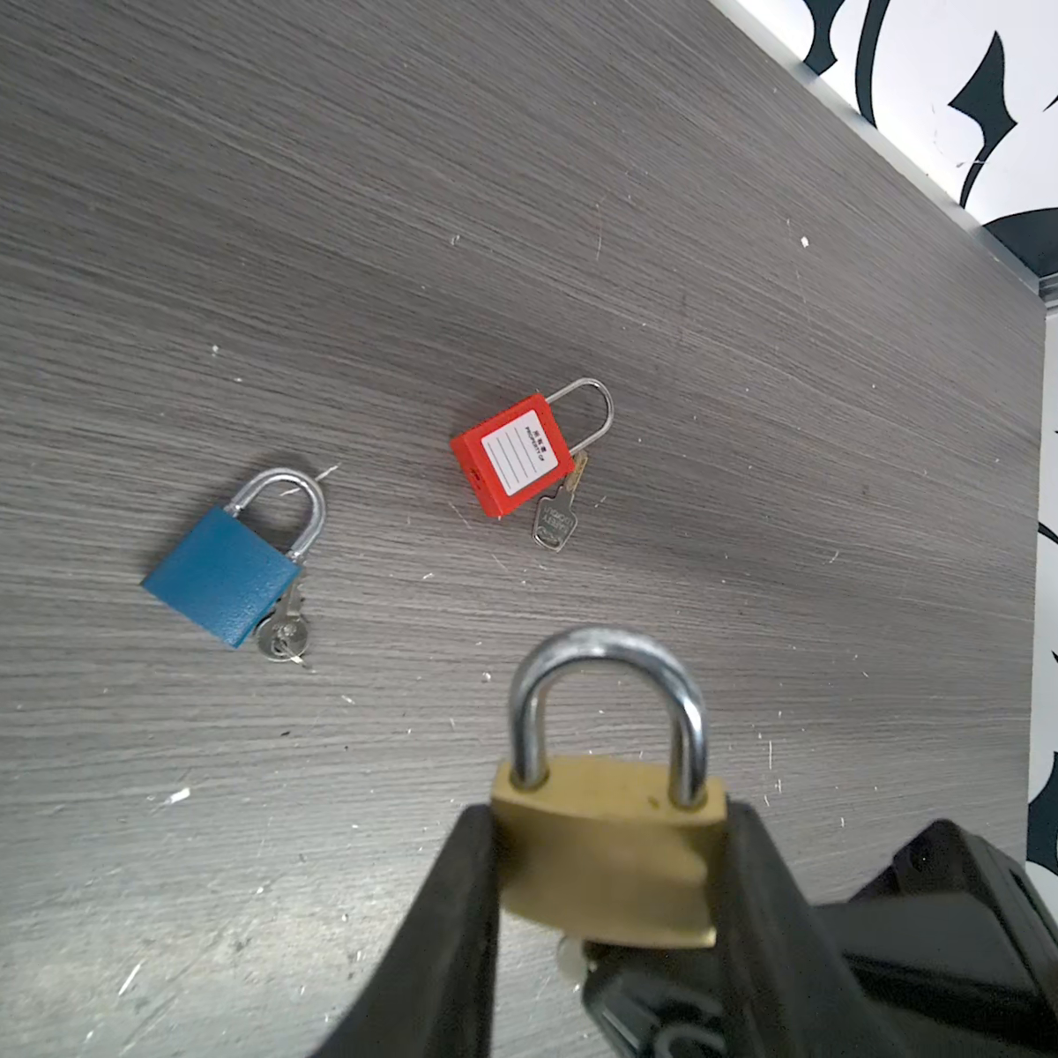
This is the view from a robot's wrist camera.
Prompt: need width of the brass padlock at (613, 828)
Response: 3.5cm or so.

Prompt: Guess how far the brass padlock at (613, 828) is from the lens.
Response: The depth is 8.5cm.

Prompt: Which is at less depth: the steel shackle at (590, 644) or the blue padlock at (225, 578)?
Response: I'd say the steel shackle.

